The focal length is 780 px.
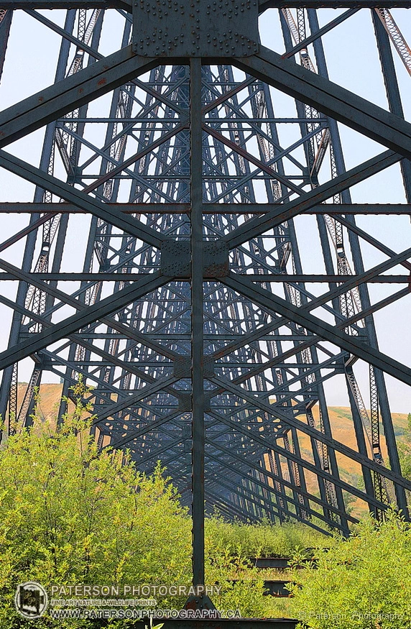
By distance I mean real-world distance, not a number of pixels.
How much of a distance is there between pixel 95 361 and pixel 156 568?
1010 cm

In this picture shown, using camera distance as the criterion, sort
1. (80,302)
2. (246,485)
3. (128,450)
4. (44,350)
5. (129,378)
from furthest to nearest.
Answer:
1. (246,485)
2. (129,378)
3. (44,350)
4. (80,302)
5. (128,450)

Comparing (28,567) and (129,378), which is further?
(129,378)

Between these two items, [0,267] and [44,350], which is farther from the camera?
[44,350]

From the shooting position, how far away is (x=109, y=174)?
1196 cm

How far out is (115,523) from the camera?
6.27 m

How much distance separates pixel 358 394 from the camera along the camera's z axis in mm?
14781

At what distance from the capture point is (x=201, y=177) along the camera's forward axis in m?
6.62

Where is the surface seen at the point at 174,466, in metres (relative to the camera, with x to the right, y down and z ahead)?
(-1.43, 6.91, 35.50)

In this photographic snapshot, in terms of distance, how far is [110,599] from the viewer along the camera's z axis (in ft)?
19.0

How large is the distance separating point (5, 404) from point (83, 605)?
7663mm

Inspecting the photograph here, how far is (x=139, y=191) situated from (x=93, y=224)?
11.9 ft

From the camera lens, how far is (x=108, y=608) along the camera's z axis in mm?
5797

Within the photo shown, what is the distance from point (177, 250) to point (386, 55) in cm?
553

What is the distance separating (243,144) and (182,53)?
12.6 meters

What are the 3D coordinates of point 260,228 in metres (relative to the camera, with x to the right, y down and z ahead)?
(0.52, -0.81, 7.37)

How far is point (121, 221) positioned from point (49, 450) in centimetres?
208

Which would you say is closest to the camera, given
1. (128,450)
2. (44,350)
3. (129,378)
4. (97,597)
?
(97,597)

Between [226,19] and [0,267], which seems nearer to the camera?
[226,19]

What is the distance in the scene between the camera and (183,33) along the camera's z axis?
6559 millimetres

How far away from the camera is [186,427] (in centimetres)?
2680

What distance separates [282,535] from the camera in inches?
705

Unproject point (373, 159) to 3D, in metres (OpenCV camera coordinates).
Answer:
(1.71, -1.57, 7.90)
